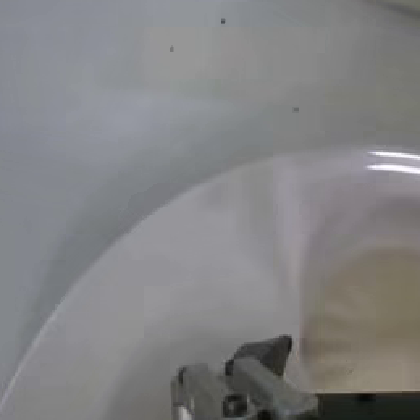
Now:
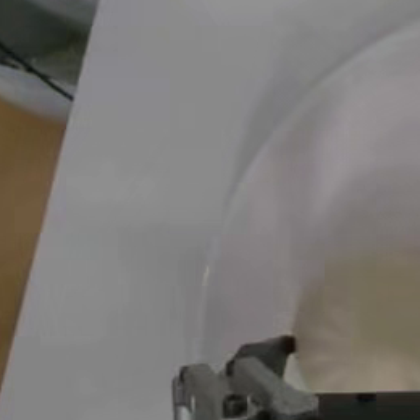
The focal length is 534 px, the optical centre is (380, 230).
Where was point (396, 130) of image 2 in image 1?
[178, 300]
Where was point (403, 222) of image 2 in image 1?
hidden
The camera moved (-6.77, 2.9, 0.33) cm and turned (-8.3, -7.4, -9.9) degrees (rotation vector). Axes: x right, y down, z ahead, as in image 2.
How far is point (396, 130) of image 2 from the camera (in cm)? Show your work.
Same point in image 1: (178, 300)
Lens distortion: small
With the camera's turn undone = (178, 300) rotated by (8.3, 7.4, 9.9) degrees = (252, 193)
Shift in x = 252 - 396 = -144 px
Pixels from centre = 252 - 380 = -128 px
Depth = (focal length * move right - pixels from centre * move ahead) / shift = (534 * (-6.77) - (-128) * 0.33) / (-144) = (-3615.18 - (-42.24)) / (-144) = -3572.94 / (-144) = 24.8 cm
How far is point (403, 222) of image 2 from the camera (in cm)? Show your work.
Same point in image 1: hidden, so can't triangulate
Depth ≈ 25.5 cm
